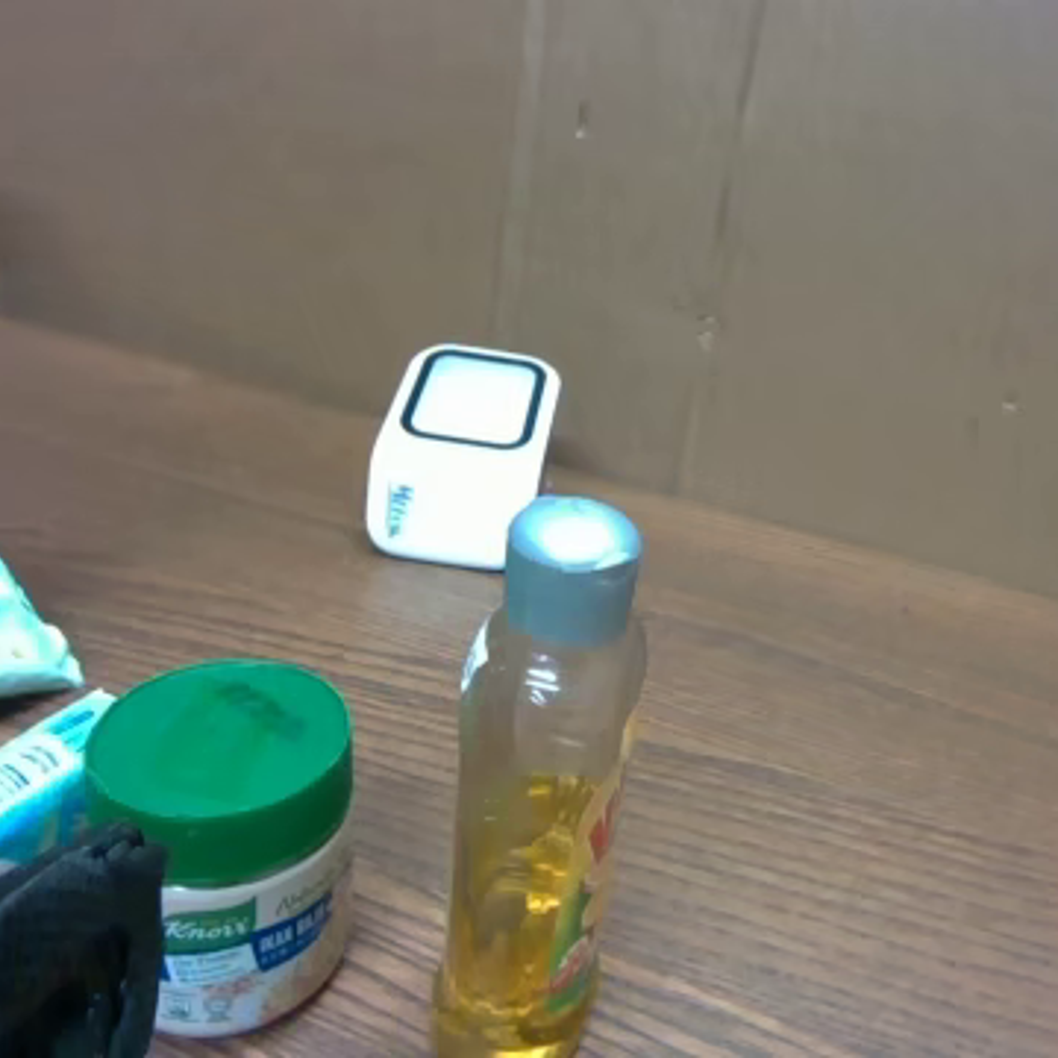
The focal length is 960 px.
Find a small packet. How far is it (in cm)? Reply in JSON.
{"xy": [4, 809], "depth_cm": 25.9}
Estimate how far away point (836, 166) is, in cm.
55.7
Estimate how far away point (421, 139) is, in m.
0.629
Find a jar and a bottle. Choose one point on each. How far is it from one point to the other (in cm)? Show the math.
Jar: at (218, 750), depth: about 24.7 cm
Bottle: at (559, 650), depth: about 21.7 cm
Offset in the image plane: about 9.7 cm
Depth offset = 24.7 - 21.7 = 3.0 cm
Distance = sqrt(offset in the image plane^2 + depth offset^2) = sqrt(9.7^2 + 3.0^2) = 10.2 cm
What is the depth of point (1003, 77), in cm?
51.6
